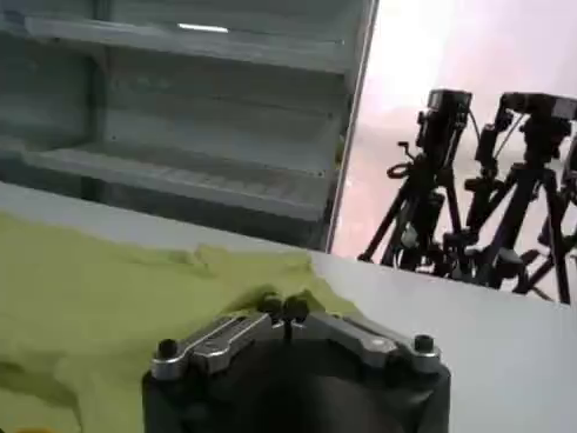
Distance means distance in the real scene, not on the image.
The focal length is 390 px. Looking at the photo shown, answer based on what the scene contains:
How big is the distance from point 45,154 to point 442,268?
120.3 cm

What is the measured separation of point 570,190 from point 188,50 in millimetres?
1101

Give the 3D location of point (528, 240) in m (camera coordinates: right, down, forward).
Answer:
(0.768, 0.078, 1.268)

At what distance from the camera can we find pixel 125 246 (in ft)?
1.550

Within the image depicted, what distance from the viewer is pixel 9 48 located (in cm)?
129.2

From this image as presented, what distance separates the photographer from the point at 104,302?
1.160 feet

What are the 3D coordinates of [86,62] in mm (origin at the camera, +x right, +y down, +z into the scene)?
(-702, -531, 1326)

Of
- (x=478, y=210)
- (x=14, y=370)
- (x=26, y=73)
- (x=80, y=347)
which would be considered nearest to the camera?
(x=14, y=370)

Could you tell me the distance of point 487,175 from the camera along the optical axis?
3.325 feet

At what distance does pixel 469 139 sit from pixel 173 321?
4.270 ft

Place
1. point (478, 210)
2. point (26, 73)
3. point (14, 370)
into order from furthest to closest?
point (26, 73) > point (478, 210) > point (14, 370)

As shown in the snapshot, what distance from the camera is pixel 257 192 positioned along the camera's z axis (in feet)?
3.547

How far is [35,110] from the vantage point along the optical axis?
125.9 cm

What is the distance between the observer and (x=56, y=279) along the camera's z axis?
1.243ft

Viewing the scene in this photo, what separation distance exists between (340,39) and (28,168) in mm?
1083

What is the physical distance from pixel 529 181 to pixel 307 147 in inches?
25.64

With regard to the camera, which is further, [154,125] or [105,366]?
[154,125]

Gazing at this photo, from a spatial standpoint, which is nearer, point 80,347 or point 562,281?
point 80,347

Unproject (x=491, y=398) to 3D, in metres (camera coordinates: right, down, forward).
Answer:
(0.163, 0.145, 0.313)

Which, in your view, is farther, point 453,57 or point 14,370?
point 453,57

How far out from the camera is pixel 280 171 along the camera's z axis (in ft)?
4.409

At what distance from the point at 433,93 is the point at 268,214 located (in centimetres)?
63.7

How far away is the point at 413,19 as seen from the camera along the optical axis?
135.4cm
